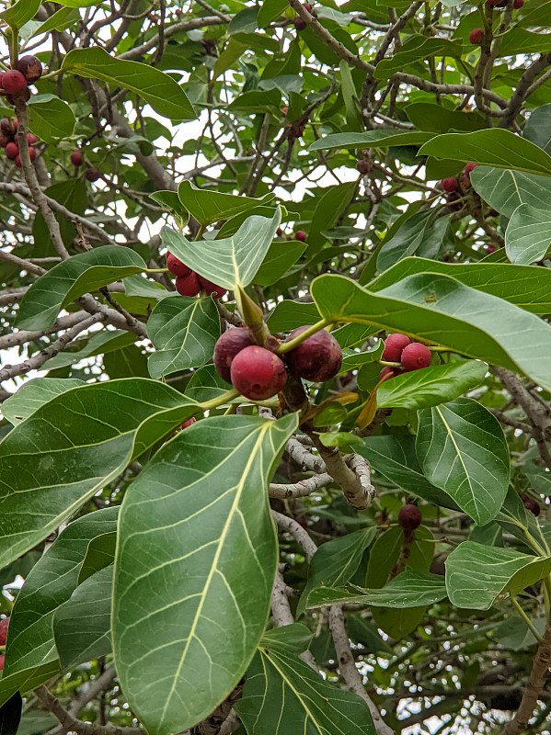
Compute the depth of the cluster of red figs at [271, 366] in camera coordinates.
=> Around 33.0 cm
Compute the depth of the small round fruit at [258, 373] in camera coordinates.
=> Around 32.7 cm
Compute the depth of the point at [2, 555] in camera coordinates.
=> Around 32.7 cm
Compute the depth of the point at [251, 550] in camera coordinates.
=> Around 30.8 cm
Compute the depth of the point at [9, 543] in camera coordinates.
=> Around 33.0 cm
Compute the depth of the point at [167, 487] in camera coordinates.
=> Around 31.9 cm
